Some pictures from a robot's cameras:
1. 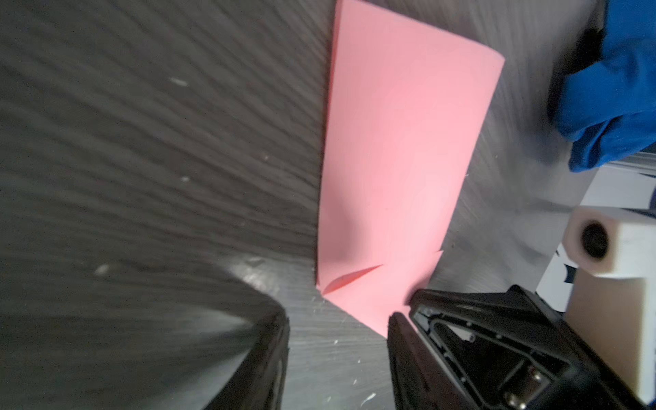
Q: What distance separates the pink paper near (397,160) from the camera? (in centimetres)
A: 10.1 cm.
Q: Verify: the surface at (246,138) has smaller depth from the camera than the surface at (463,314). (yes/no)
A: Yes.
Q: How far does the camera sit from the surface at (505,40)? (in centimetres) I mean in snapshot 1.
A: 12.5 cm.
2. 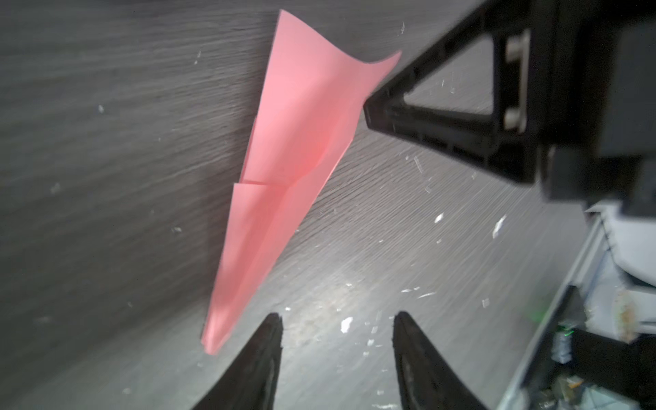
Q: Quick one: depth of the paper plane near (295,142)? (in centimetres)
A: 16.9 cm.
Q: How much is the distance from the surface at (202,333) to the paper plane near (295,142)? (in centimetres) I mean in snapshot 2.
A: 12.6 cm.
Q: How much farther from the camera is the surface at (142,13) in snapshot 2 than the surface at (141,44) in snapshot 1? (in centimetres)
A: 8.5 cm.
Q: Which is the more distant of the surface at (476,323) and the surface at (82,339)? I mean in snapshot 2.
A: The surface at (476,323).
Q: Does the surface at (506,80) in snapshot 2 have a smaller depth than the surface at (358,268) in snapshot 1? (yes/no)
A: Yes.
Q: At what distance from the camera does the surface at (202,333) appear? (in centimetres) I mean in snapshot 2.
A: 13.3 cm.
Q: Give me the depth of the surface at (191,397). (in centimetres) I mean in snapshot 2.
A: 12.8 cm.
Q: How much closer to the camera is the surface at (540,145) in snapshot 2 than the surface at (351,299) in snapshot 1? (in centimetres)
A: 4.2 cm.
